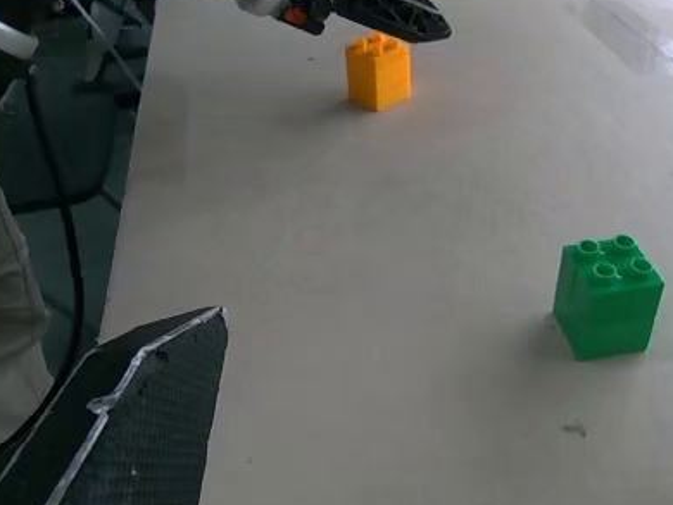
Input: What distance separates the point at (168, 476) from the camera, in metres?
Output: around 0.080 metres
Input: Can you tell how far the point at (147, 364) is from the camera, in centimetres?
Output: around 7.7 centimetres
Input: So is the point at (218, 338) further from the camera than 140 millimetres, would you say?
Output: no
